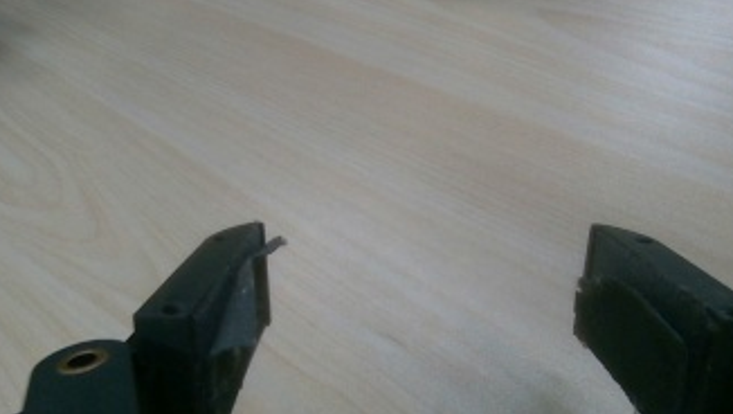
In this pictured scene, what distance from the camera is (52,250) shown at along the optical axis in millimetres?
188

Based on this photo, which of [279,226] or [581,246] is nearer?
[581,246]

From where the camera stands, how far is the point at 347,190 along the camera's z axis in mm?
179

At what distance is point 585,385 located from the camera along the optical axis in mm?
124

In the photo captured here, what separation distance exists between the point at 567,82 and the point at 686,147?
5.0 cm

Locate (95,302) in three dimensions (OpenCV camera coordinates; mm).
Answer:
(-94, 33, 170)

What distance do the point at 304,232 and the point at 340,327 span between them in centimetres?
3.9

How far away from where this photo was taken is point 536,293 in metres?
0.141

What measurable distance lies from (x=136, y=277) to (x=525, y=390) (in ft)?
0.438

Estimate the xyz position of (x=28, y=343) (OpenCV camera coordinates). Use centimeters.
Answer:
(-11.4, 4.6, 16.5)

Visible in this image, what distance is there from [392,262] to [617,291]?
0.080 meters

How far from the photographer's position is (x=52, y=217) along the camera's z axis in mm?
200

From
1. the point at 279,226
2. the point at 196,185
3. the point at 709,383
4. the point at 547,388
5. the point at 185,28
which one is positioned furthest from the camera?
the point at 185,28

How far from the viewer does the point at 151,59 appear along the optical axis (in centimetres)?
25.7

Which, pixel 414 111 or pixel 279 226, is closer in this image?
pixel 279 226

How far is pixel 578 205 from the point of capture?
15.6 centimetres

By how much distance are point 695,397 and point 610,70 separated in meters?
0.154

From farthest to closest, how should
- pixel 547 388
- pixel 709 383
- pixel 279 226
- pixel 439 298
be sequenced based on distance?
pixel 279 226, pixel 439 298, pixel 547 388, pixel 709 383

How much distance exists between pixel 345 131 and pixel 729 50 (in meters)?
0.151

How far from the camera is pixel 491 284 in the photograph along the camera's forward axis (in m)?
0.146

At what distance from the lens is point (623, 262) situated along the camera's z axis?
8.4cm

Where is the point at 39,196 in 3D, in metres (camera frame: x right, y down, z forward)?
(-0.138, -0.004, 0.209)
